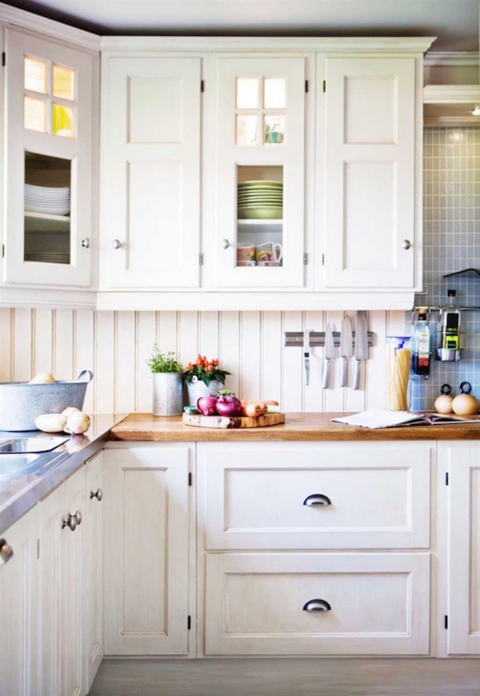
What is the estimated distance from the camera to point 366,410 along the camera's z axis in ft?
8.63

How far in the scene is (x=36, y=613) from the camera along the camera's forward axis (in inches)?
50.6

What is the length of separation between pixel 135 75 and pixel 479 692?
2502 millimetres

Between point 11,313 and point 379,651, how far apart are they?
192 cm

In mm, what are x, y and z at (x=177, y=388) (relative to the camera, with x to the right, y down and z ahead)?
(-256, 165, 2486)

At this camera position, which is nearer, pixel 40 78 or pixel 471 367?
pixel 40 78

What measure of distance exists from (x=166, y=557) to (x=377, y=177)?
5.23ft

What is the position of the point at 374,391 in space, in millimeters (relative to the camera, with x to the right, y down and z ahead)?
(583, 189, 2645)

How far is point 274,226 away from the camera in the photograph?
2361 mm

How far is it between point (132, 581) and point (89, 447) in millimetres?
580

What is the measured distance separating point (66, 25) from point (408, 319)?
1.78m

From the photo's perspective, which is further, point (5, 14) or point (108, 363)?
point (108, 363)

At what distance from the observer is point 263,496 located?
210 cm

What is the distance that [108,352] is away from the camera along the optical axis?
2615 millimetres

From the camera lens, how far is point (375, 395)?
104 inches

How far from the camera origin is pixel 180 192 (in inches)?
92.1

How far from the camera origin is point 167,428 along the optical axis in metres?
2.13

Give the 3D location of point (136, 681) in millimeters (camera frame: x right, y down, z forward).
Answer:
(-348, 1120, 2049)

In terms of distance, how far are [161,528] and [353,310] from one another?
1.19m

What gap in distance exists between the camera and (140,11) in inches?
89.9
